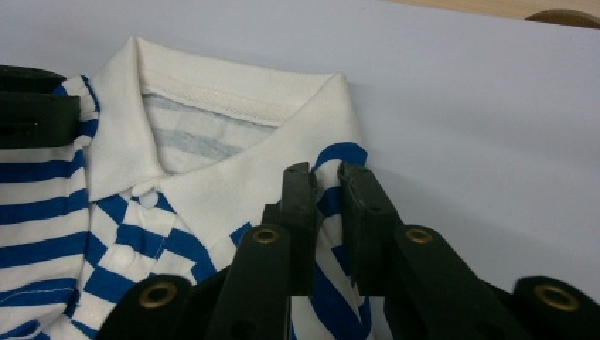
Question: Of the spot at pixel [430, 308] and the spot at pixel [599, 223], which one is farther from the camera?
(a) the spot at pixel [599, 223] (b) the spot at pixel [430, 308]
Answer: a

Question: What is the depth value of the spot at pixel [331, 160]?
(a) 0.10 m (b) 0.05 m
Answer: a

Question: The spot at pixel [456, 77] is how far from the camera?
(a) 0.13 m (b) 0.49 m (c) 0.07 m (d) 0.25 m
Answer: a

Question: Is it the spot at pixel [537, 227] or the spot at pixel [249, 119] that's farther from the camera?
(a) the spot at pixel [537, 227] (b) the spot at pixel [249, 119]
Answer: b

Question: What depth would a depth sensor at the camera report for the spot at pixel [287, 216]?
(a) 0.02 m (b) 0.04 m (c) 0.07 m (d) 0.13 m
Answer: c

